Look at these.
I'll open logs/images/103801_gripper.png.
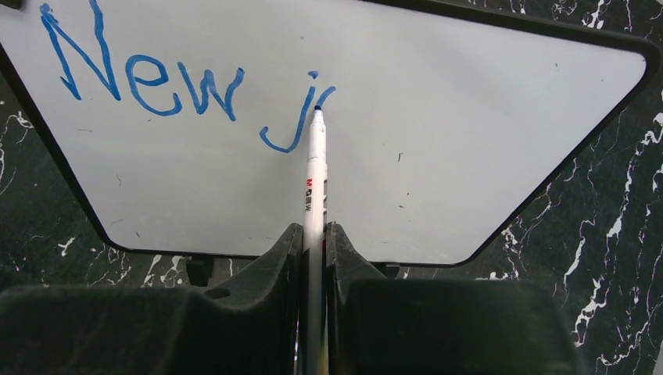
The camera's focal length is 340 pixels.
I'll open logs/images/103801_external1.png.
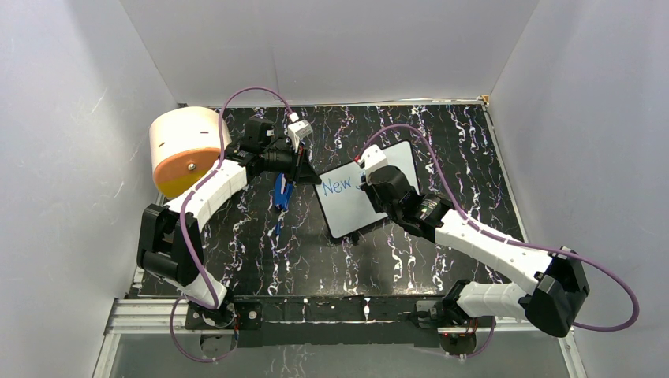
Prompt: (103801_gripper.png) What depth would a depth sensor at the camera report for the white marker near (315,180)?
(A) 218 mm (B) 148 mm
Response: B

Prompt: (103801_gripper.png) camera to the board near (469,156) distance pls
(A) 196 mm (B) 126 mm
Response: A

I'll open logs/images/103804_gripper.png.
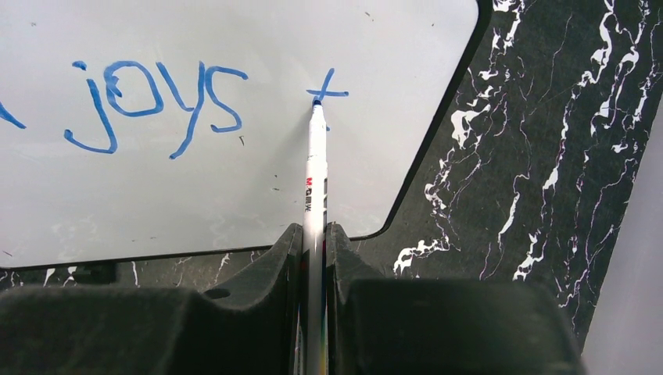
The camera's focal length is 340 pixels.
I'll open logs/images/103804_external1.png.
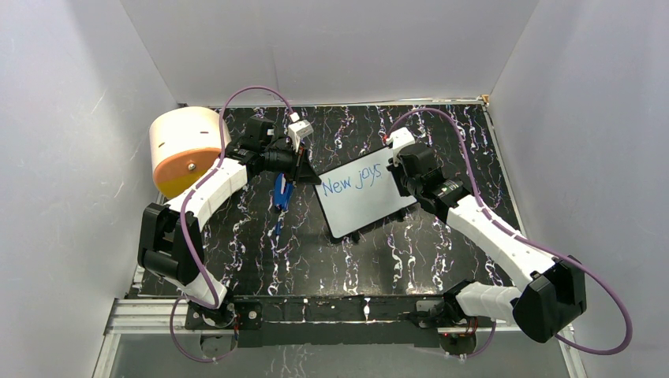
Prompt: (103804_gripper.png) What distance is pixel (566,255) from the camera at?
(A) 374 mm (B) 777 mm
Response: A

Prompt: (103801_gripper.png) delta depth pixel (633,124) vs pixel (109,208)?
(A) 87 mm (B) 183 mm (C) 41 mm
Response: B

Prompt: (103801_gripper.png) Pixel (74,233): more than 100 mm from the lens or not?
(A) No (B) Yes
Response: B

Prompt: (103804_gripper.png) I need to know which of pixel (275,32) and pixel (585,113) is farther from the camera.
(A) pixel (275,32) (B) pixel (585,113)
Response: B

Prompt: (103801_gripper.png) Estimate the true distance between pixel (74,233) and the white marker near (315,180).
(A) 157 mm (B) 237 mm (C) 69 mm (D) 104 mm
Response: B

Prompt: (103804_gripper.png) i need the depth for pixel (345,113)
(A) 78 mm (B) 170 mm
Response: B

